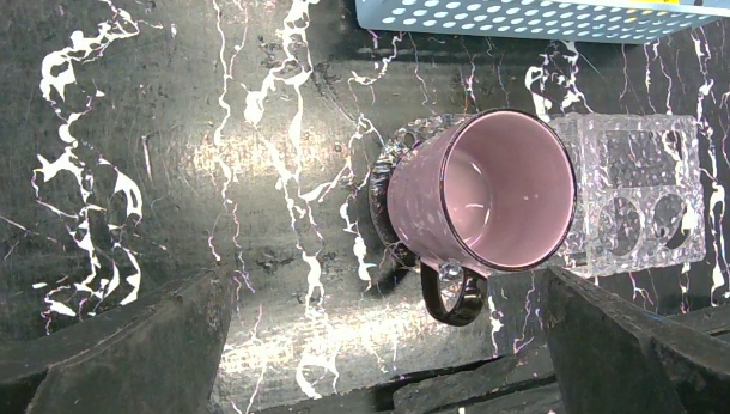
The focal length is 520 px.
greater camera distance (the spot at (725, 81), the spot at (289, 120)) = spot at (725, 81)
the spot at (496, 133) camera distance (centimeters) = 31
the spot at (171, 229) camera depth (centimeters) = 30
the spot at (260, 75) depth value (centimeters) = 33
